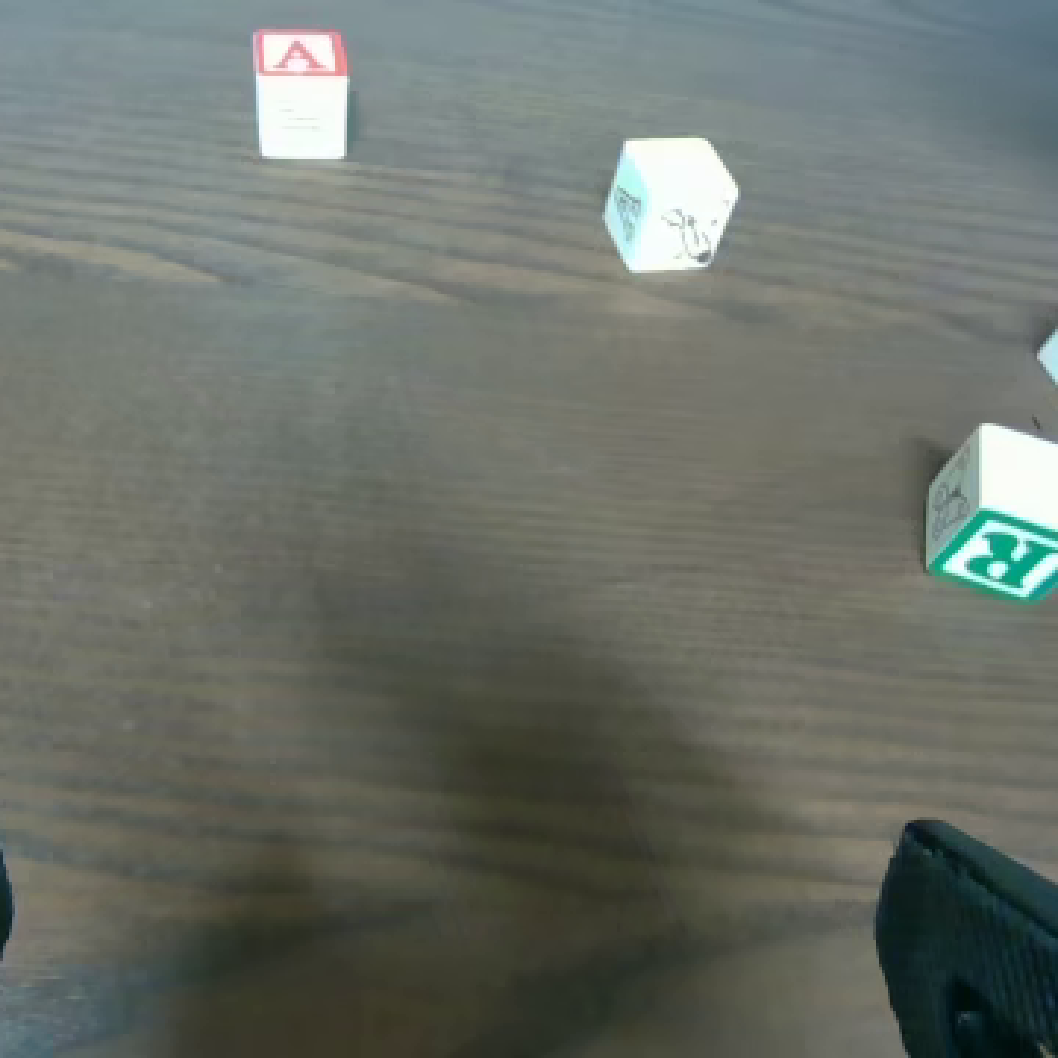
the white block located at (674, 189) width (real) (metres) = 0.041
